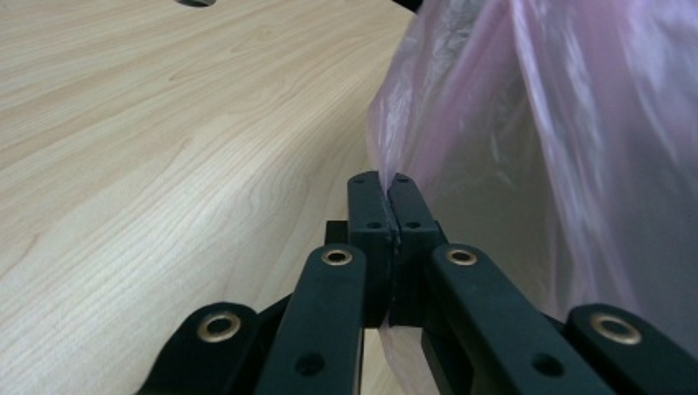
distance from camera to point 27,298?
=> 7.2 in
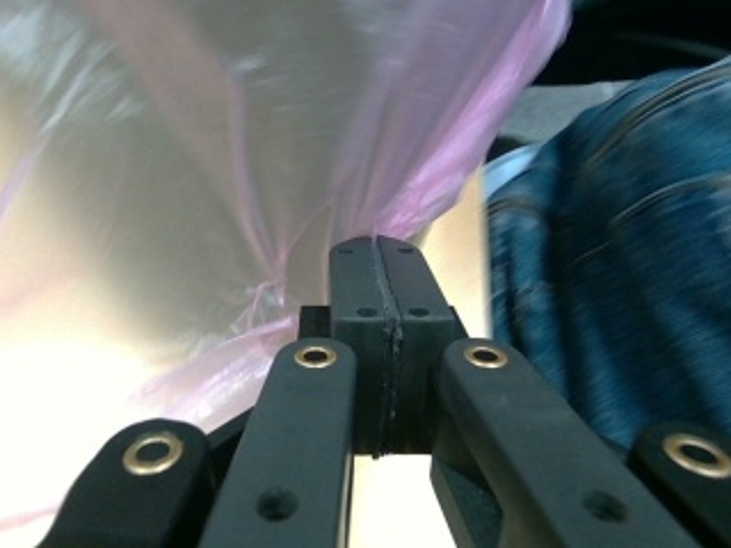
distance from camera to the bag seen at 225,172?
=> 8.6 in
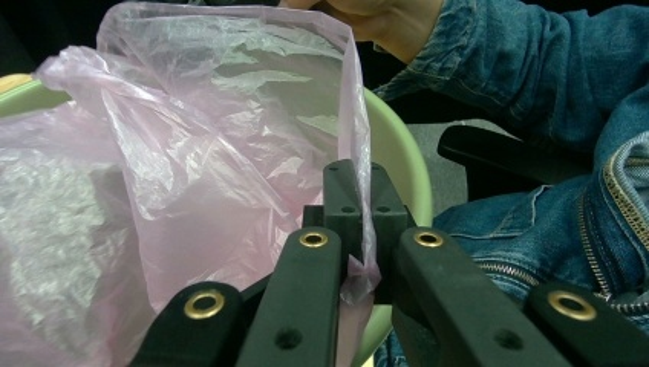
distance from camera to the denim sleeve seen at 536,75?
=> 12.4 in
